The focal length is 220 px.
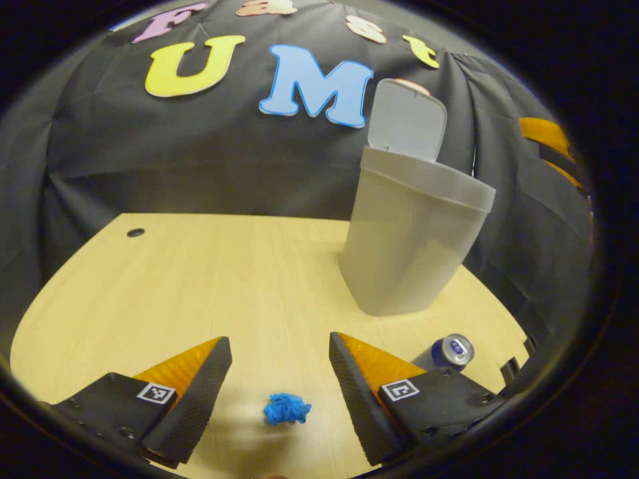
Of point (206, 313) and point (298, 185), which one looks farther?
point (298, 185)

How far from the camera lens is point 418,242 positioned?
10.57 inches

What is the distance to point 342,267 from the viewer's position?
0.468m

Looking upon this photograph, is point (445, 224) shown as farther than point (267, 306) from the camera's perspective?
No

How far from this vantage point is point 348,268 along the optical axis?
0.437m

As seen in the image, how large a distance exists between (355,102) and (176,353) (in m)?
0.815

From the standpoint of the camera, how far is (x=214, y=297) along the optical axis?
0.324 meters

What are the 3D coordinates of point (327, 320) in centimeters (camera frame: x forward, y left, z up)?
(33.7, -1.8, -15.5)

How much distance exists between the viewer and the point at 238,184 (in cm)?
61.9

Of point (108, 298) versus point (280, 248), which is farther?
point (280, 248)

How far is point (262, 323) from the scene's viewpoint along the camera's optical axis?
0.302 meters

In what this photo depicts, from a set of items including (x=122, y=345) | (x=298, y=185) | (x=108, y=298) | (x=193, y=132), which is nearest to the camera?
(x=122, y=345)

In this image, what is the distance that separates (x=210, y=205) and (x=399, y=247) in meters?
0.597

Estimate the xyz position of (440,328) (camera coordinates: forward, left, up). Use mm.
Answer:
(351, -258, -197)

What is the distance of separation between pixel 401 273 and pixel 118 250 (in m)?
0.608

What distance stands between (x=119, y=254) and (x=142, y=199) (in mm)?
314

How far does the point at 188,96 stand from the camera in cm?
40.5

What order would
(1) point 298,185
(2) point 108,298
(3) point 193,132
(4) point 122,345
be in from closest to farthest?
(4) point 122,345 < (2) point 108,298 < (3) point 193,132 < (1) point 298,185

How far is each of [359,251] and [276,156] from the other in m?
0.426

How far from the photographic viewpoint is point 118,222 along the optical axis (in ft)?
1.519

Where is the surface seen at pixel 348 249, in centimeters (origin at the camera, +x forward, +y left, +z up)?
(44.1, -6.1, -2.2)

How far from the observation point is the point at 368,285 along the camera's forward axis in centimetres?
34.8

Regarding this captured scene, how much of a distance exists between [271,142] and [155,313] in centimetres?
58.8
